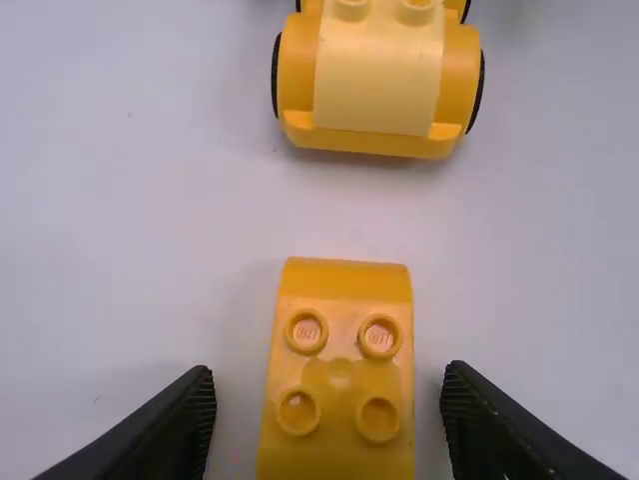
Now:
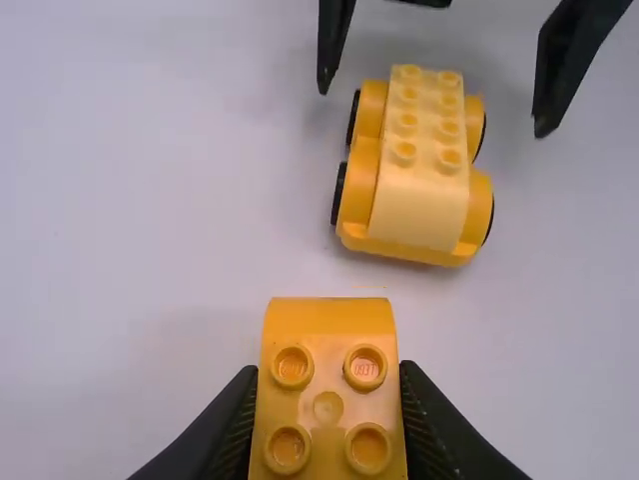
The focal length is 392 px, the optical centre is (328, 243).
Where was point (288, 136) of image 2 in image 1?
[225, 16]
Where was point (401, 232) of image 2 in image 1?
[357, 115]
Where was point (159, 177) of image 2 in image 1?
[67, 84]
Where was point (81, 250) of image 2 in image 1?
out of view
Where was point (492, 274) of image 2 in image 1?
[486, 165]
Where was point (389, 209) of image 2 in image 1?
[337, 85]
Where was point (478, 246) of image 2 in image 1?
[464, 125]
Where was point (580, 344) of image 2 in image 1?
[597, 242]
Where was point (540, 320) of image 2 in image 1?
[547, 217]
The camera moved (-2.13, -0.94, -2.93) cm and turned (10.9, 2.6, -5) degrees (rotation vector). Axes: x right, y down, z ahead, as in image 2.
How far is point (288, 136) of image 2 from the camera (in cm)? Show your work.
Match in image 1: (225, 16)
Lens distortion: small
Corrected for the turn = (225, 16) rotated by (-10.9, -2.6, 5) degrees = (231, 97)
Shift in x = 231 - 288 = -57 px
Pixels from centre = 231 - 328 = -97 px
Depth = (focal length × move right - pixels from centre × move ahead) / shift = (392 × (-2.13) - (-97) × (-2.93)) / (-57) = (-834.96 - 284.21) / (-57) = -1119.17 / (-57) = 19.6 cm
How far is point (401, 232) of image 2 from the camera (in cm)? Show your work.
Match in image 1: (357, 115)
Lens distortion: small
Corrected for the turn = (357, 115) rotated by (-10.9, -2.6, 5) degrees = (346, 196)
Shift in x = 346 - 401 = -55 px
Pixels from centre = 346 - 328 = 18 px
Depth = (focal length × move right - pixels from centre × move ahead) / shift = (392 × (-2.13) - 18 × (-2.93)) / (-55) = (-834.96 - (-52.74)) / (-55) = -782.22 / (-55) = 14.2 cm
